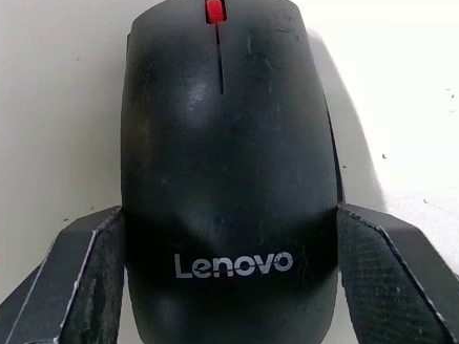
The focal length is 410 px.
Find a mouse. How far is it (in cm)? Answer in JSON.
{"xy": [231, 190], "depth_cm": 8.9}
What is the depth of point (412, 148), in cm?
13.2
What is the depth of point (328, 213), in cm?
9.6
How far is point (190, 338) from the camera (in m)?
0.090
